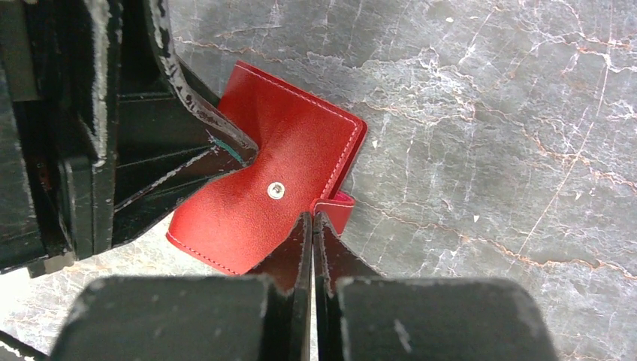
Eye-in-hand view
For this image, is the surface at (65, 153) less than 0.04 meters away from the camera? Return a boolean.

False

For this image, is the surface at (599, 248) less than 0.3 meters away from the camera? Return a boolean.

True

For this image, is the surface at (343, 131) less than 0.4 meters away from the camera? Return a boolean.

True

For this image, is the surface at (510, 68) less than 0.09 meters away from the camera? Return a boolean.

False

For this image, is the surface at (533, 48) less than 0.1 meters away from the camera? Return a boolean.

False

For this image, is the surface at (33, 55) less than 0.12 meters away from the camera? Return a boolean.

True

